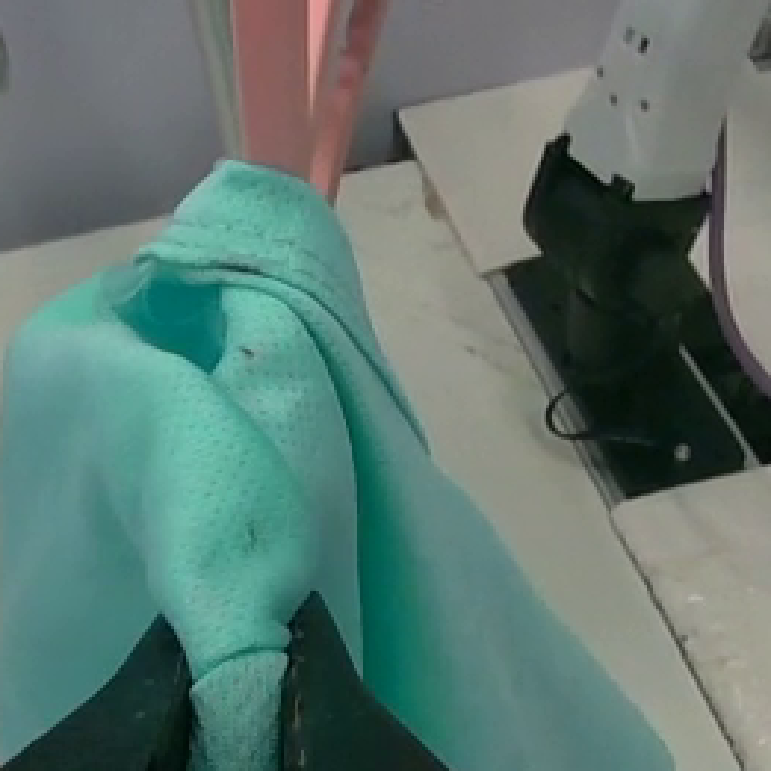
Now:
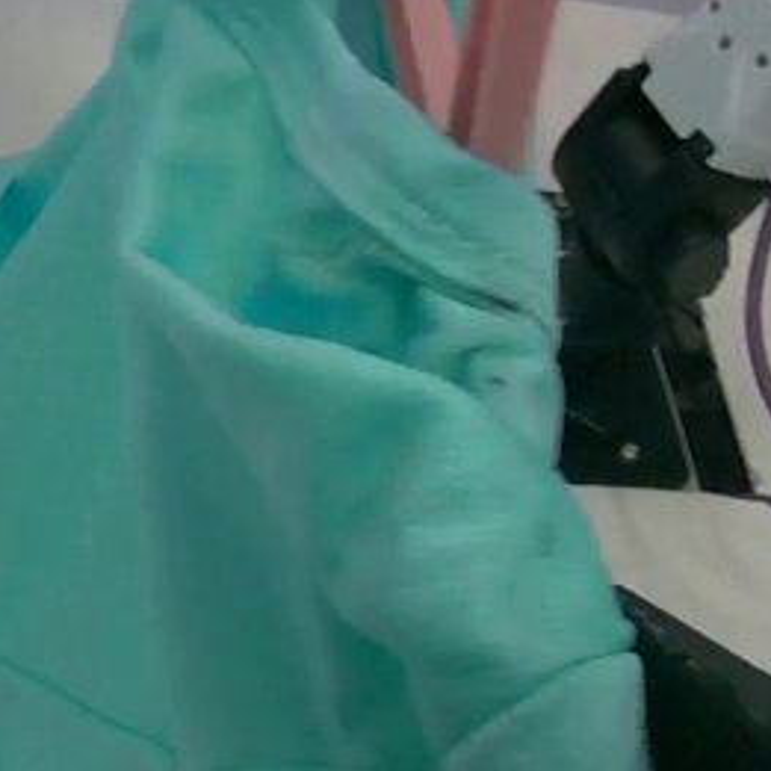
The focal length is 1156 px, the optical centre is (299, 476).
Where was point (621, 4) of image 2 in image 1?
[572, 69]
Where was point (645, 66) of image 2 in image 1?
[566, 135]
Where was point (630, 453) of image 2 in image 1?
[683, 453]
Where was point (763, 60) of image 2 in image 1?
[645, 105]
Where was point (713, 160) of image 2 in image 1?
[636, 195]
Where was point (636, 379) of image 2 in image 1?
[672, 388]
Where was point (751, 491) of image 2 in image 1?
out of view
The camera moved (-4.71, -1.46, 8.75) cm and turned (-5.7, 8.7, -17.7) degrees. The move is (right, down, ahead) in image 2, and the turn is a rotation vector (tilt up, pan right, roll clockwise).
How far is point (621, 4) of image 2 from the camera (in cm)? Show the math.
In image 1: (572, 69)
Lens distortion: small
Without the rotation = (572, 69) rotated by (5.7, -8.7, 17.7) degrees = (529, 30)
Shift in x = 529 - 621 = -92 px
Pixels from centre = 529 - 299 = 230 px
Depth = (focal length · move right - pixels from centre · move ahead) / shift = (1156 · (-4.71) - 230 · 8.75) / (-92) = (-5444.76 - 2012.5) / (-92) = -7457.26 / (-92) = 81.1 cm
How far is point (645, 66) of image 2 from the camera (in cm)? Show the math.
In image 1: (566, 135)
Lens distortion: small
Without the rotation = (566, 135) rotated by (5.7, -8.7, 17.7) degrees = (502, 92)
Shift in x = 502 - 645 = -143 px
Pixels from centre = 502 - 299 = 203 px
Depth = (focal length · move right - pixels from centre · move ahead) / shift = (1156 · (-4.71) - 203 · 8.75) / (-143) = (-5444.76 - 1776.25) / (-143) = -7221.01 / (-143) = 50.5 cm
